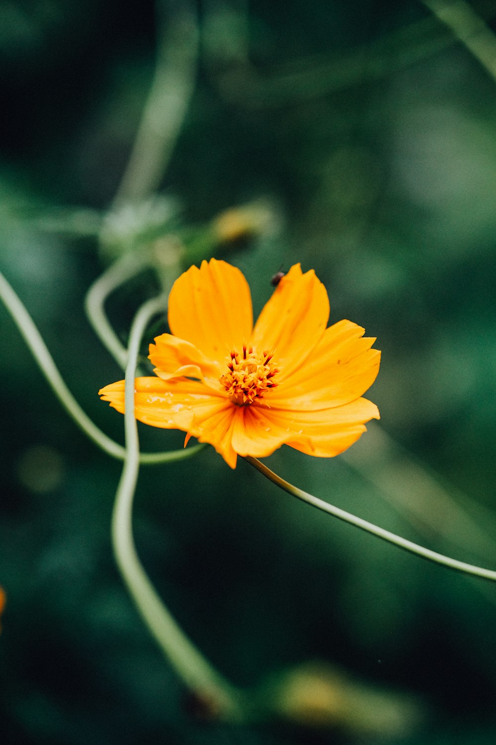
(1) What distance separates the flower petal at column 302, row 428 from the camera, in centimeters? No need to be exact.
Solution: 15
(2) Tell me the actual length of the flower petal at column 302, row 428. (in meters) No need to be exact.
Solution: 0.03
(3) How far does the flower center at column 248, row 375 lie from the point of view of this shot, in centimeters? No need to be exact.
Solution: 16
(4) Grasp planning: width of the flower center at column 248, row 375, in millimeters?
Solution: 11
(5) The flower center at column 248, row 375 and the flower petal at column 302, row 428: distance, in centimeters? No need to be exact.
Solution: 2
